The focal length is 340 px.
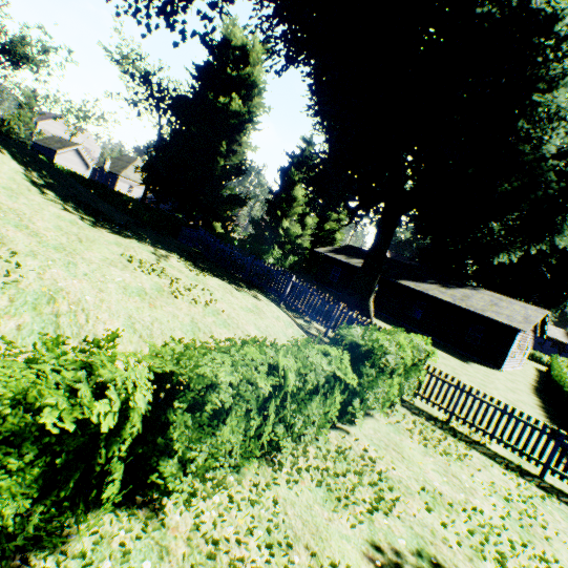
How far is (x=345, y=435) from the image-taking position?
7526mm

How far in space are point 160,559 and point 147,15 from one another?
22.5m

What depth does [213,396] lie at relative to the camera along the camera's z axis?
3.99 m

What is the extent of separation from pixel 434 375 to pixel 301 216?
1479 inches

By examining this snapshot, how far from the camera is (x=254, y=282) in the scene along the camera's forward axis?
1557cm

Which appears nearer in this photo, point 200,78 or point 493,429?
point 493,429

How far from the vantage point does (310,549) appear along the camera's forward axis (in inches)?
172

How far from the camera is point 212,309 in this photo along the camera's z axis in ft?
29.6

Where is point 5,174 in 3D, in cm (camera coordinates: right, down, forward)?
(-872, -344, 1054)

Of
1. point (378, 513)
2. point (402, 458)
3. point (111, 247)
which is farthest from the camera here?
point (111, 247)

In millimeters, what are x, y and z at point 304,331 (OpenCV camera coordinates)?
(820, 1813, 13078)

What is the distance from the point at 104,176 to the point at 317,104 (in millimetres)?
49771

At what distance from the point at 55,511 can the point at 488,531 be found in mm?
6823

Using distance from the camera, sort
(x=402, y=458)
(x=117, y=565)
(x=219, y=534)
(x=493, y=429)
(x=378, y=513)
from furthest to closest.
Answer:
1. (x=493, y=429)
2. (x=402, y=458)
3. (x=378, y=513)
4. (x=219, y=534)
5. (x=117, y=565)

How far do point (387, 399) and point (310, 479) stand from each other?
4.02 m

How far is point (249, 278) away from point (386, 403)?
872 cm

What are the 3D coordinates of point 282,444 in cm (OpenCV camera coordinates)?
(-1, 267, 570)

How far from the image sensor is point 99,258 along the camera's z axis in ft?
26.0

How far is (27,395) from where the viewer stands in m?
2.63

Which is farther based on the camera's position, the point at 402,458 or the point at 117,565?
the point at 402,458

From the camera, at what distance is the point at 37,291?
18.5 ft

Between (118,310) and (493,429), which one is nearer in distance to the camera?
(118,310)

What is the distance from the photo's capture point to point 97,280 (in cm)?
685
